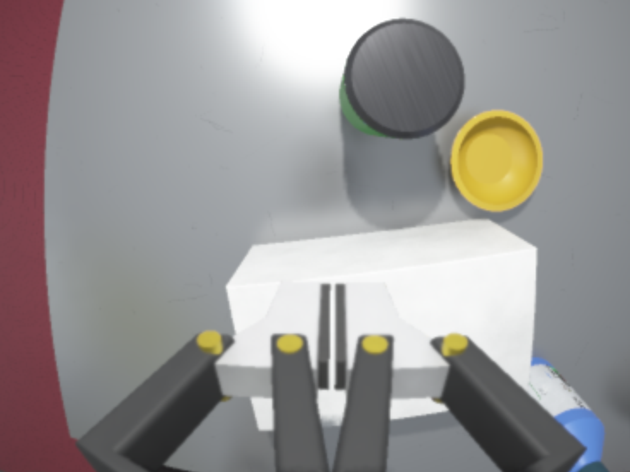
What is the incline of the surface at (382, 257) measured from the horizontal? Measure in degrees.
90
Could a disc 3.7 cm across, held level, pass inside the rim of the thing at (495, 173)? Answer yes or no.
yes
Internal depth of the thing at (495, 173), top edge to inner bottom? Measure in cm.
2.1
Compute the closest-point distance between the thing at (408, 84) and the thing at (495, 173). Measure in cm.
3.2
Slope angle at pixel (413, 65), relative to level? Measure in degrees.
0
